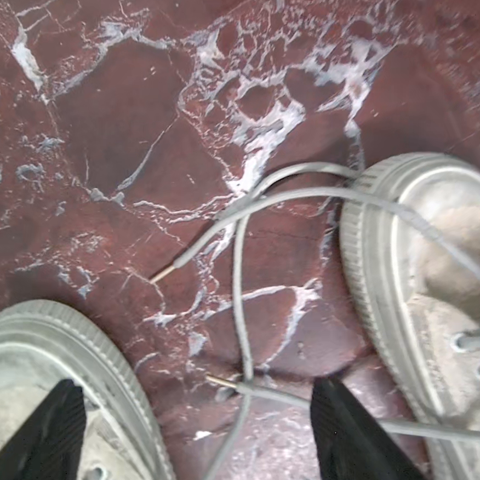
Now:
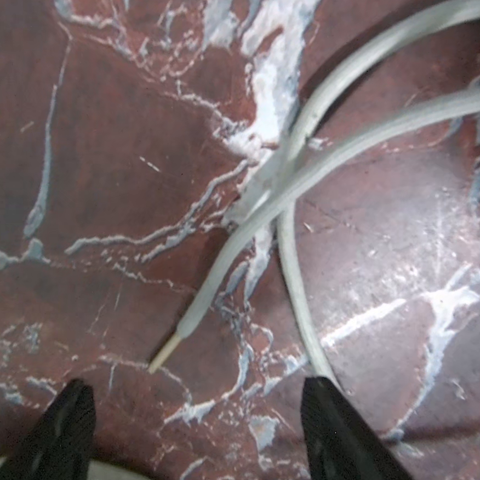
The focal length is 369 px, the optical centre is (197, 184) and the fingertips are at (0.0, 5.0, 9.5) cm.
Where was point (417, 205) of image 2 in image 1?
[298, 241]
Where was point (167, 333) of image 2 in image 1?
[166, 265]
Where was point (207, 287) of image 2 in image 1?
[195, 247]
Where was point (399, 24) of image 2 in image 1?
[304, 163]
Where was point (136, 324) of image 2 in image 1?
[152, 255]
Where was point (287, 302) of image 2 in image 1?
[231, 269]
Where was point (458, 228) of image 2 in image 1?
[313, 258]
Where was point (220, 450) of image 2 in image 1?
[167, 350]
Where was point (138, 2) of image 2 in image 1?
[210, 115]
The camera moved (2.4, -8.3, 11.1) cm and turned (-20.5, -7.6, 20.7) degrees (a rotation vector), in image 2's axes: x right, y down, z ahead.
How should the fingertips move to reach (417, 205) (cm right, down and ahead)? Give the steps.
In image 1: (298, 241)
Lens distortion: small
With the camera's turn undone = (298, 241) rotated by (20.5, 7.6, -20.7) degrees = (346, 57)
Parallax in y = 57 − 205 = -148 px
Pixels from centre = 57 − 184 = -127 px
Depth = (focal length × move down − pixels from centre × move ahead) ÷ parallax = (369 × (-8.3) − (-127) × 11.1) ÷ (-148) = (-3062.7 − (-1409.7)) ÷ (-148) = -1653 ÷ (-148) = 11.2 cm
Right of the camera = (x − centre x) × depth ÷ focal length = (417 − 197) × 11.2 ÷ 369 = 6.7 cm
Down from the camera = (y − centre y) × depth ÷ focal length = (205 − 184) × 11.2 ÷ 369 = 0.6 cm
Offset = (right, down, depth) − fingertips = (6.7, 0.6, 11.2) − (0.0, 5.0, 9.5) = (6.7, -4.4, 1.7) cm
Between the fingers? no
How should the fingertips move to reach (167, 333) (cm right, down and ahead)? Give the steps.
In image 1: (166, 265)
Lens distortion: small
With the camera's turn undone = (166, 265) rotated by (20.5, 7.6, -20.7) degrees = (221, 131)
Parallax in y = 131 − 333 = -202 px
Pixels from centre = 131 − 184 = -53 px
Depth = (focal length × move down − pixels from centre × move ahead) ÷ parallax = (369 × (-8.3) − (-53) × 11.1) ÷ (-202) = (-3062.7 − (-588.3)) ÷ (-202) = -2474.4 ÷ (-202) = 12.2 cm
Right of the camera ≈ -1.0 cm
Down from the camera ≈ 4.6 cm
Offset = (right, down, depth) − fingertips = (-1.0, 4.6, 12.2) − (0.0, 5.0, 9.5) = (-1.0, -0.4, 2.7) cm
Between the fingers? no
